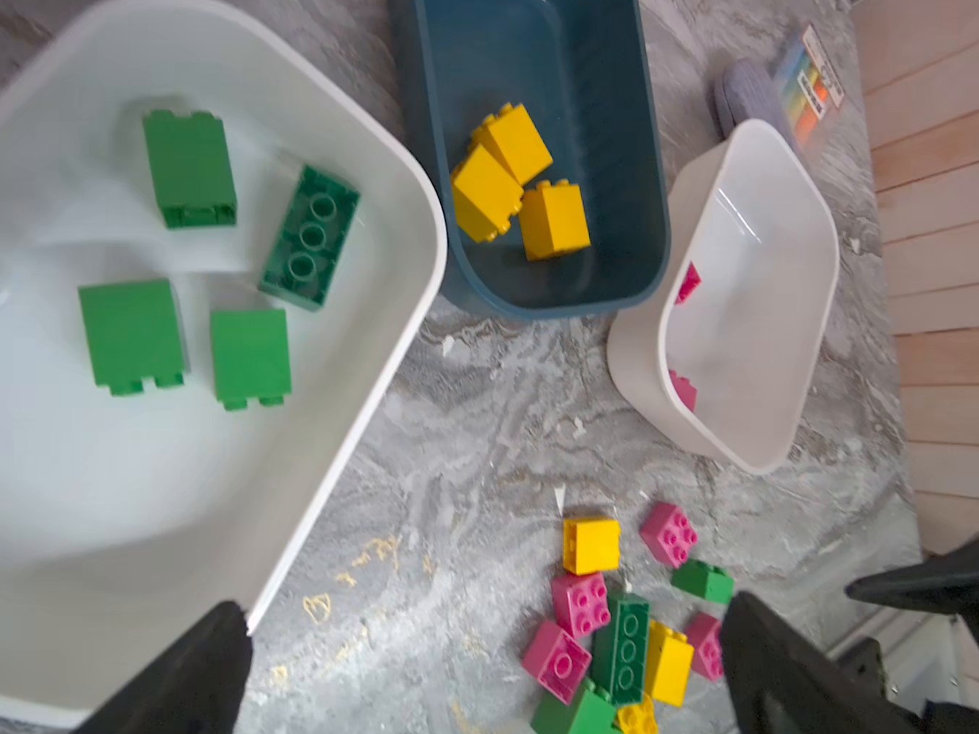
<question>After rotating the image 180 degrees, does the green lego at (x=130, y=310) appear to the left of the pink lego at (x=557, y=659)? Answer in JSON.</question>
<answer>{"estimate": "no"}</answer>
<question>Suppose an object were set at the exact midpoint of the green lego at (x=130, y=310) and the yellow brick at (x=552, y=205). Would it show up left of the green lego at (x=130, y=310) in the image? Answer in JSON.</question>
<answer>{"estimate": "no"}</answer>
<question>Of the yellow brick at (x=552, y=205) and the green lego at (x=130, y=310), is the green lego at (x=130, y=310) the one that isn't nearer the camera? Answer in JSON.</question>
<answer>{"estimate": "no"}</answer>
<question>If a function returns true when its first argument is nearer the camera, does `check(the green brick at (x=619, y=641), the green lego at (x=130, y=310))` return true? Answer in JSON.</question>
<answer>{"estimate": "no"}</answer>
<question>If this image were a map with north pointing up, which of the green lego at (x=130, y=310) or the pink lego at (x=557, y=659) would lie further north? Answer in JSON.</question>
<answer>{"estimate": "the green lego"}</answer>
